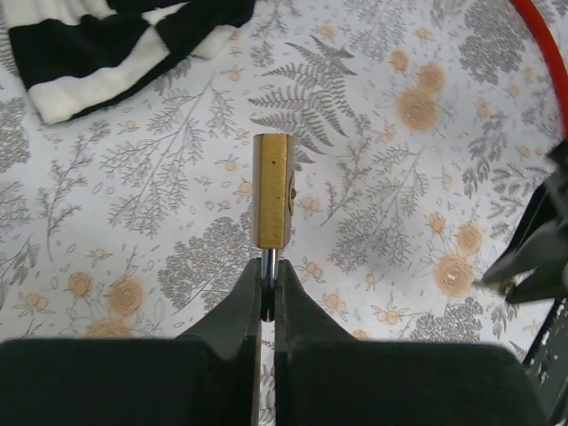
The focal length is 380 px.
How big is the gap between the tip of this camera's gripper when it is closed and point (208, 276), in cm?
20.0

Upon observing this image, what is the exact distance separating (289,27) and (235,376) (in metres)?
0.39

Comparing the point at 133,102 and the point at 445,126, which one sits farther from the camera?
the point at 445,126

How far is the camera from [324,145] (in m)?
0.37

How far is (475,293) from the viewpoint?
381 millimetres

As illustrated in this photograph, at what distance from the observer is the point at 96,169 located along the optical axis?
33.0 cm

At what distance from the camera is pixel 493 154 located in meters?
0.41

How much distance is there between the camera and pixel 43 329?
305 mm

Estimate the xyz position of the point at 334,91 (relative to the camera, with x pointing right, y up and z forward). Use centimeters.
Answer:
(5.0, 12.0, 38.1)

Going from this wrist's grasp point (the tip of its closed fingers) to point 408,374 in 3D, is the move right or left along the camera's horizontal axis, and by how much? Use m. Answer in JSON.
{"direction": "right", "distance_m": 0.016}

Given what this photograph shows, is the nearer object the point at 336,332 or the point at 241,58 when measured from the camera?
the point at 336,332

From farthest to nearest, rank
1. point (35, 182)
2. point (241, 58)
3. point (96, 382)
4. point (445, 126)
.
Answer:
1. point (445, 126)
2. point (241, 58)
3. point (35, 182)
4. point (96, 382)

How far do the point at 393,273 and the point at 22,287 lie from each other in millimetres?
326

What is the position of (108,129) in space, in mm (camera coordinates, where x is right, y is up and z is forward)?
(-156, 75, 336)

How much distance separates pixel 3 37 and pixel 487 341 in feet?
1.75

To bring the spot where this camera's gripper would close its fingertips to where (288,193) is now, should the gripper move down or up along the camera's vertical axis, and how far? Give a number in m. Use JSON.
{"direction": "up", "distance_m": 0.026}

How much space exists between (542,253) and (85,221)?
1.085 feet

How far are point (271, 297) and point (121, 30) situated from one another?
1.047ft

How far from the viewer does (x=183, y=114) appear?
350 millimetres

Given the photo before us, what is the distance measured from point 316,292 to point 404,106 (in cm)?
21.0

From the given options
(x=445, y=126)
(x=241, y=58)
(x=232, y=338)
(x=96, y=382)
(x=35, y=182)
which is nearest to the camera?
(x=96, y=382)

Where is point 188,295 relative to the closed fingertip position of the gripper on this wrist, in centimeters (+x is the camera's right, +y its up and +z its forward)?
(-7.8, -5.1, 18.1)

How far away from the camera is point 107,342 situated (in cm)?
3.4

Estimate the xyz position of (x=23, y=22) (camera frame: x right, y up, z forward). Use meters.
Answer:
(-0.221, 0.162, 0.318)

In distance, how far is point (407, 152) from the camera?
38.8 cm

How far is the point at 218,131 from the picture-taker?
35.4 centimetres

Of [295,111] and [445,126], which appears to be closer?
[295,111]
